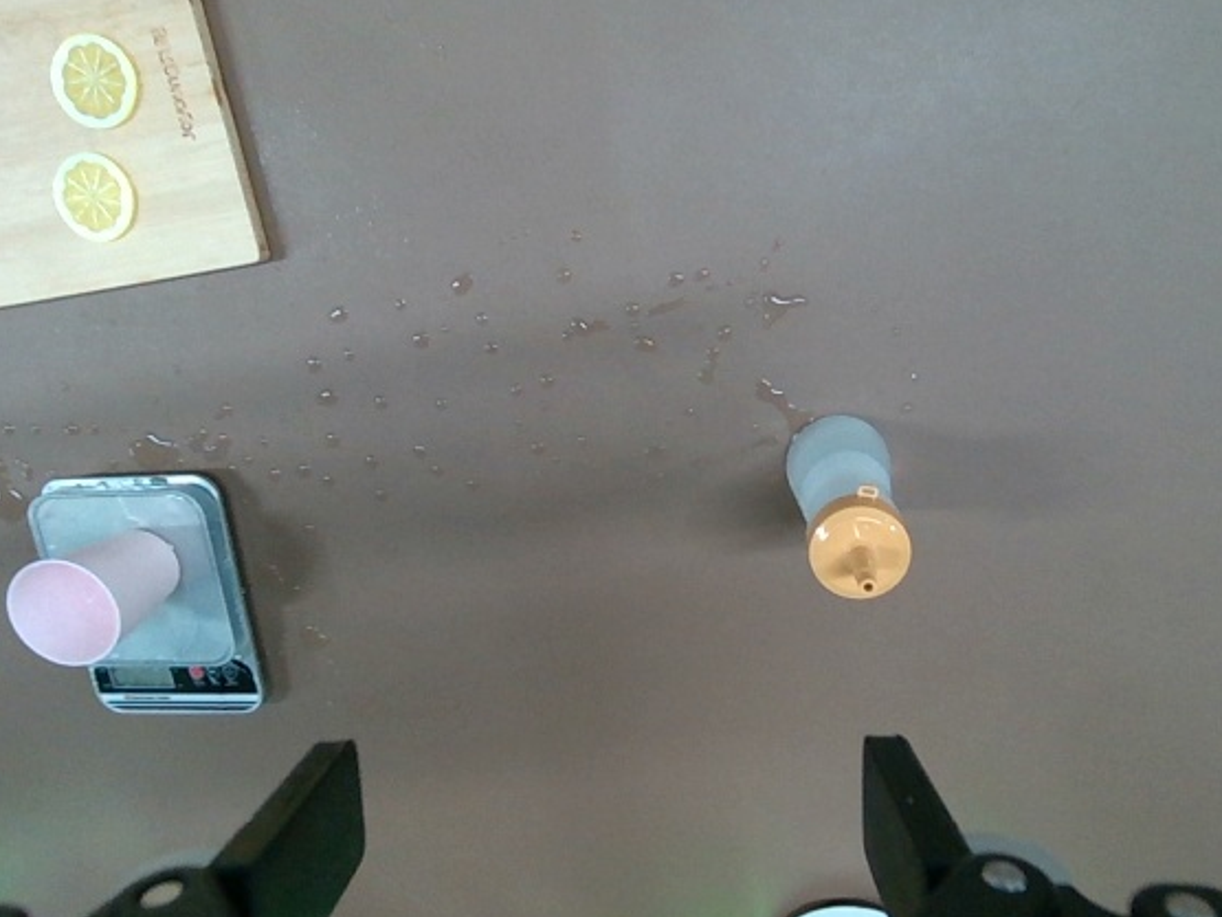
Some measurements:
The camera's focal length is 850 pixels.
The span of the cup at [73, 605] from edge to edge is 0.068 m.
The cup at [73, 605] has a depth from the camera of 0.553 m.
